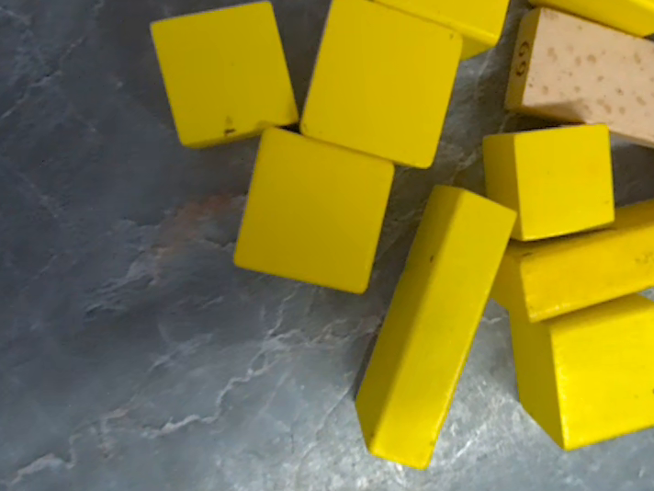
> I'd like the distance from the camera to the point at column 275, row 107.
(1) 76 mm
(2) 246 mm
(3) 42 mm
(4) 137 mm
4
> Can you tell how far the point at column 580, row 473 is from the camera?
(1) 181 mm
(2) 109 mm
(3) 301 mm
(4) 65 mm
1
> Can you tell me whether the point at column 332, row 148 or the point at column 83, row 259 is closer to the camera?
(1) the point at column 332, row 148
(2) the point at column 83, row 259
1
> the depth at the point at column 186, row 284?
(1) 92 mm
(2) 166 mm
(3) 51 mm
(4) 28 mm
2
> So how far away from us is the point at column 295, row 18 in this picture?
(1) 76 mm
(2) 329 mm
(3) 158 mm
3
